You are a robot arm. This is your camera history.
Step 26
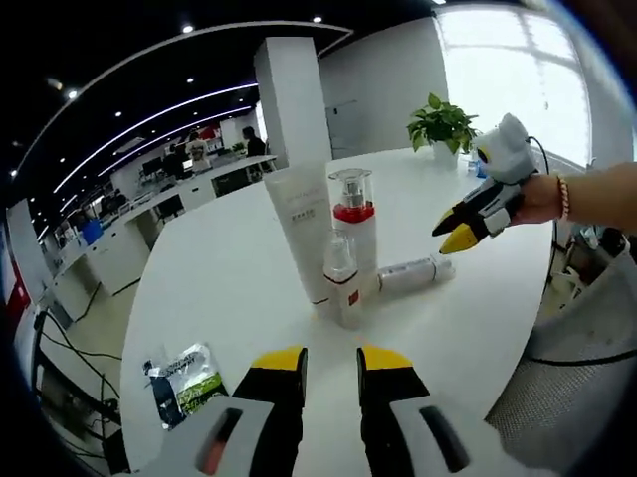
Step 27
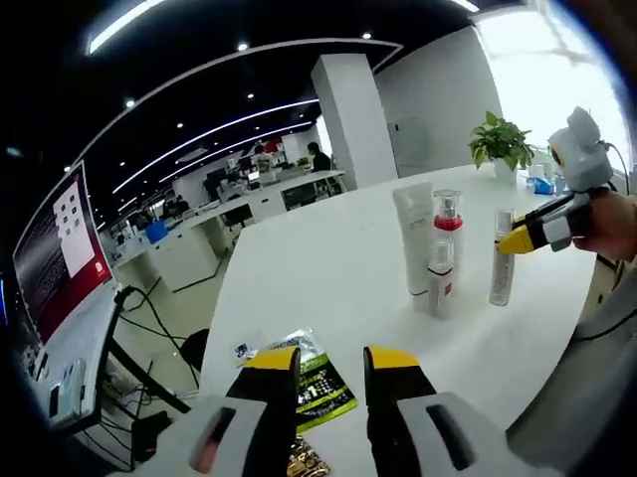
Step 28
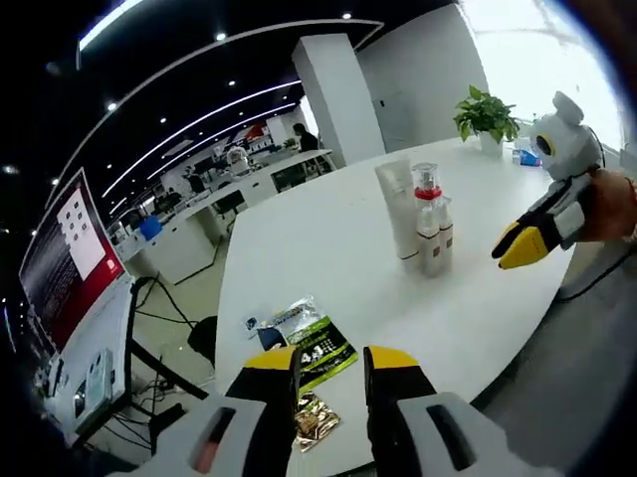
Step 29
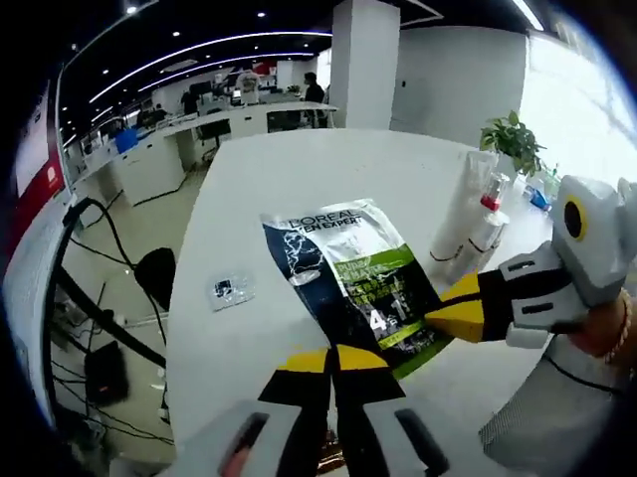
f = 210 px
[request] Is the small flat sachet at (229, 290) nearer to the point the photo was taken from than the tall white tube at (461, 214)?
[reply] No.
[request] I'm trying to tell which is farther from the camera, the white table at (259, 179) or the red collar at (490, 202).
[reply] white table
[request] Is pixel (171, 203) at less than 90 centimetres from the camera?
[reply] No.
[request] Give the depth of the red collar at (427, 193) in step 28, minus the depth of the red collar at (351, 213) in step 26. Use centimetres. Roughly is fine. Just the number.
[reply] 7
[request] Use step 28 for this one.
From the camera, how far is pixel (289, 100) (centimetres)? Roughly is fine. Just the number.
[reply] 470
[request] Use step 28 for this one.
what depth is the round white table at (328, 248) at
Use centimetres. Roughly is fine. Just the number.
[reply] 49
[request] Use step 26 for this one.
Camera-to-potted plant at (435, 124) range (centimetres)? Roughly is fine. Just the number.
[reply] 77
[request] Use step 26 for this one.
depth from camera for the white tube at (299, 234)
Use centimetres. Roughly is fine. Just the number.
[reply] 19
